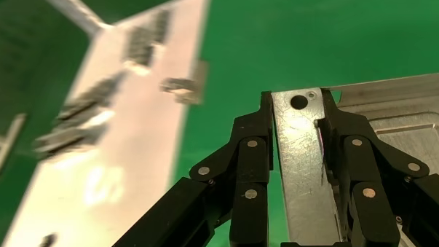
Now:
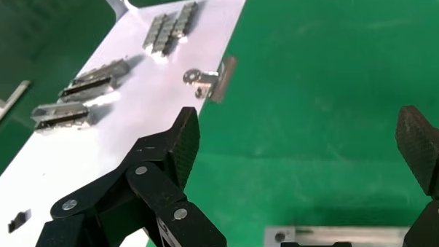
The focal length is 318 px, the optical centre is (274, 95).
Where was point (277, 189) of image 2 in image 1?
hidden
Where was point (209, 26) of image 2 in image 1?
[181, 30]
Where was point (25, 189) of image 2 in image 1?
[44, 216]
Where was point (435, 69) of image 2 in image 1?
[379, 39]
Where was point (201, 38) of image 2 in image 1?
[176, 45]
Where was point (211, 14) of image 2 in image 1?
[181, 19]
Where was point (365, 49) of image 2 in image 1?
[317, 31]
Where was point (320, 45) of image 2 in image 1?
[278, 35]
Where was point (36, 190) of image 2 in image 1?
[55, 215]
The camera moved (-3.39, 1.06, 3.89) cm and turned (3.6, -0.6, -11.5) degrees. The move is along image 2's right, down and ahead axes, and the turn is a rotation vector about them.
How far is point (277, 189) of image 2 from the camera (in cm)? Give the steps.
Same point in image 1: hidden, so can't triangulate
Depth ≈ 29.0 cm
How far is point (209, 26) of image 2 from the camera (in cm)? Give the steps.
Same point in image 1: (181, 30)
Lens distortion: small
Corrected for the turn = (181, 30) rotated by (-3.6, 0.6, 11.5) degrees = (198, 34)
Shift in x = 198 - 209 = -11 px
Pixels from centre = 198 - 274 = -76 px
Depth = (focal length × move right - pixels from centre × move ahead) / shift = (318 × (-3.39) - (-76) × 3.89) / (-11) = (-1078.02 - (-295.64)) / (-11) = -782.38 / (-11) = 71.1 cm
